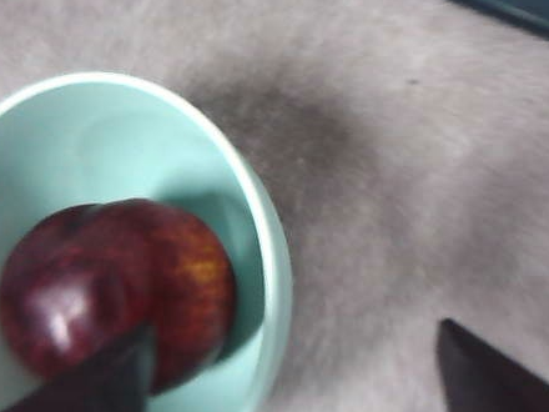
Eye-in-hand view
* **gripper move toward the glossy maroon plum at (x=101, y=269):** Left 5.0 centimeters / up 0.5 centimeters / forward 2.4 centimeters
* **vertical error from the gripper axis to the bowl at (x=79, y=137), wrist view:** Up 2.9 centimeters
* **sideways alignment to the bowl at (x=79, y=137):** Left 6.6 centimeters
